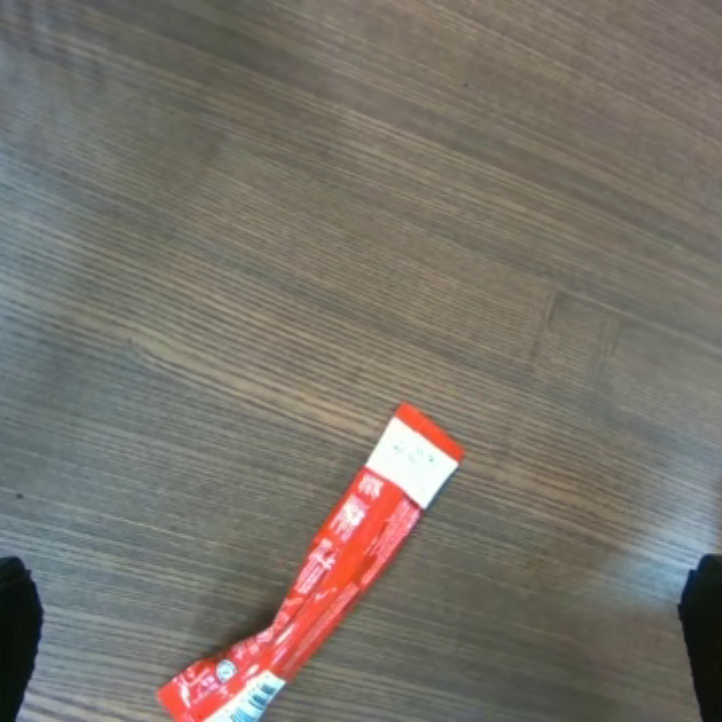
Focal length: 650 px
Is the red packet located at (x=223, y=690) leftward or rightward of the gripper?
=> left
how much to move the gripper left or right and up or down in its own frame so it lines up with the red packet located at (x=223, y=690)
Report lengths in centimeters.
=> left 5 cm, then down 14 cm
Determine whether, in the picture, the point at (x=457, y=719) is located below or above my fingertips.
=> below
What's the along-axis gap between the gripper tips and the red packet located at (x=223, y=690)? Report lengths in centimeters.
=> about 9 cm
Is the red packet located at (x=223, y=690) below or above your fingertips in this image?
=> below
